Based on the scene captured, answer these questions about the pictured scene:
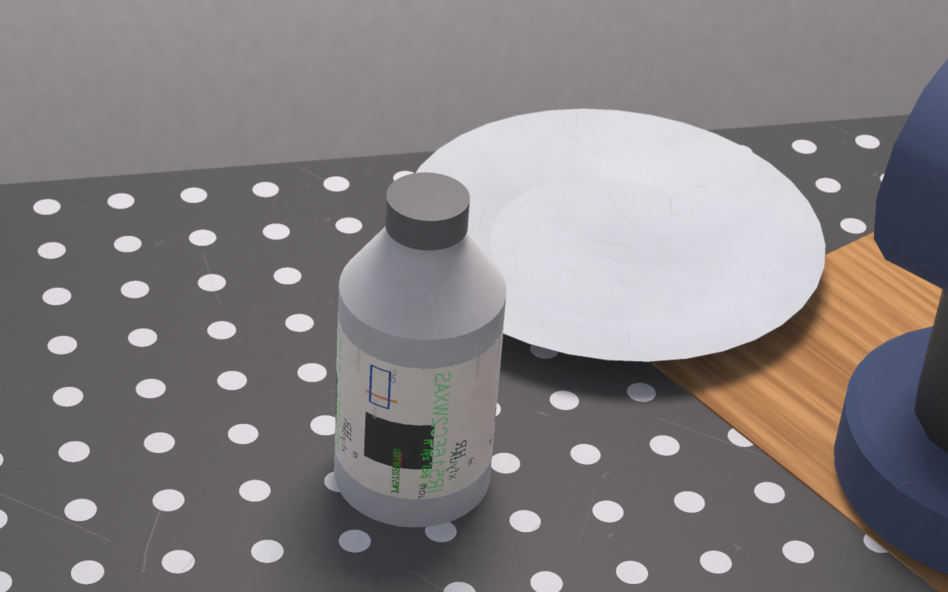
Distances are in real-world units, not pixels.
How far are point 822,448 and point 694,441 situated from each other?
0.052m

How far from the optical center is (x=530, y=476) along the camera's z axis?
0.821 metres

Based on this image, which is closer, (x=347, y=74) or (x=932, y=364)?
(x=932, y=364)

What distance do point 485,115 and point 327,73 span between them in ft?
0.369

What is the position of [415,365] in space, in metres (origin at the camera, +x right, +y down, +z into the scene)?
(-0.021, 0.025, 0.744)

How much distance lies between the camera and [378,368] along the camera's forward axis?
29.52 inches

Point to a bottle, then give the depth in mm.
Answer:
[418, 360], 743 mm

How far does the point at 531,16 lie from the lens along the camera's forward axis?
1.310 meters

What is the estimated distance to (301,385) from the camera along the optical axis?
0.856 meters

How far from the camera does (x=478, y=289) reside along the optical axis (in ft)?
2.444

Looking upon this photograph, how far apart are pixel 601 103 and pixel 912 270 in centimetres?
61.3

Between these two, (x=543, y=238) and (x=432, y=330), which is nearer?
(x=432, y=330)

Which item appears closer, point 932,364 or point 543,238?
point 932,364

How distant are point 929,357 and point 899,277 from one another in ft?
0.495

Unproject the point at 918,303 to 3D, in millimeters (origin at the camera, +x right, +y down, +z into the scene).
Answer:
(199, 3, 925)

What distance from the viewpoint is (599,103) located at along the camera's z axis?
136.4 centimetres

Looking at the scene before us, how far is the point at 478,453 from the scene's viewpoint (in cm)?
78.7

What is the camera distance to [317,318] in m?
0.892
